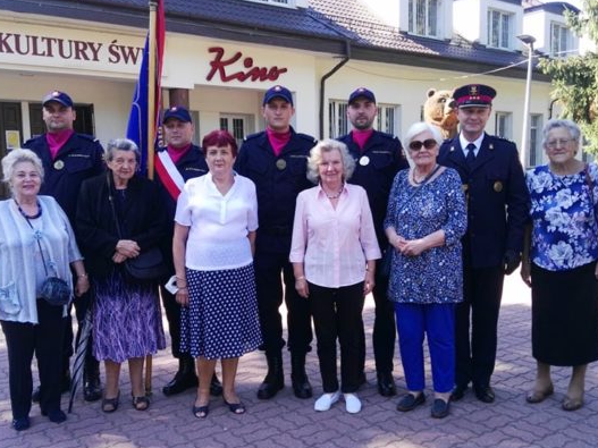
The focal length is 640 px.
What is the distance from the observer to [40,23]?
1191cm

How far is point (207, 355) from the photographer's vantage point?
4.18m

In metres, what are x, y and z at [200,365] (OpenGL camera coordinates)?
(-0.67, -0.96, -4.34)

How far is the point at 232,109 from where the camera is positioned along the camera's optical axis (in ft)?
52.4

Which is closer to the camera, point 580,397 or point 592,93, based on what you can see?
point 580,397

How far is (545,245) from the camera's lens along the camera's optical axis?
13.7ft

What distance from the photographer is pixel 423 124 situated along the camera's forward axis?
13.5 ft

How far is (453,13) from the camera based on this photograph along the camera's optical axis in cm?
2056

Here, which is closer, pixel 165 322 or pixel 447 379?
pixel 447 379

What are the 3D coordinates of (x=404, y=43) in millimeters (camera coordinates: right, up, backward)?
(2925, 4994, -17721)

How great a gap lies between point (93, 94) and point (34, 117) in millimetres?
1336

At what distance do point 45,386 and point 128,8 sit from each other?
9.99m

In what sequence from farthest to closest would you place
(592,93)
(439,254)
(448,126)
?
(592,93) → (448,126) → (439,254)

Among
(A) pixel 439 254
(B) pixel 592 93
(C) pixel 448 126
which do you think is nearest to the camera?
(A) pixel 439 254

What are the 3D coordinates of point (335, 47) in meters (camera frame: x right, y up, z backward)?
(0.87, 4.24, -15.39)

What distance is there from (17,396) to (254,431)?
154cm

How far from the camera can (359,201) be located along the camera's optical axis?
4.20m

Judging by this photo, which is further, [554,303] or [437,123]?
[437,123]

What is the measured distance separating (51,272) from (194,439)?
1.39 meters

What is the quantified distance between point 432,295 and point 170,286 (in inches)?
68.2

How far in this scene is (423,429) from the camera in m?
4.00

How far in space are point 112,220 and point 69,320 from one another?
0.83 meters

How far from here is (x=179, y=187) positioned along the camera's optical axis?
468 cm
